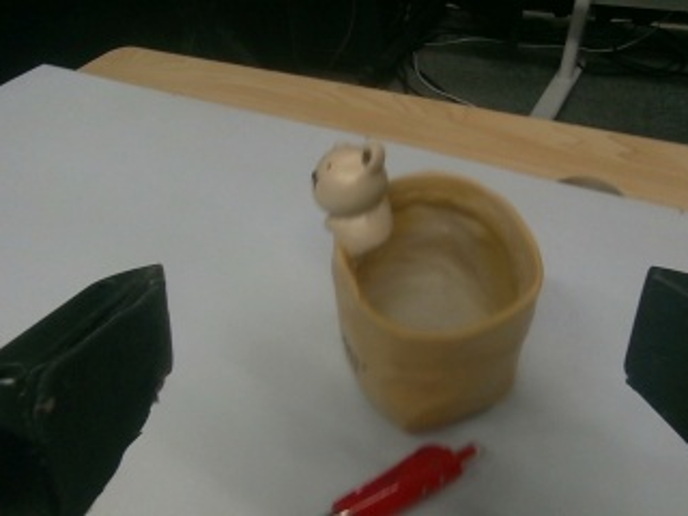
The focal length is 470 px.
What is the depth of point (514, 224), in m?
0.17
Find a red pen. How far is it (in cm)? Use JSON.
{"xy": [431, 467], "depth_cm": 17.8}
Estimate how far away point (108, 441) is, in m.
0.07
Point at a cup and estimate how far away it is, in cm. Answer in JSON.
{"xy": [437, 293], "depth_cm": 23.0}
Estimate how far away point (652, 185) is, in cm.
31.3
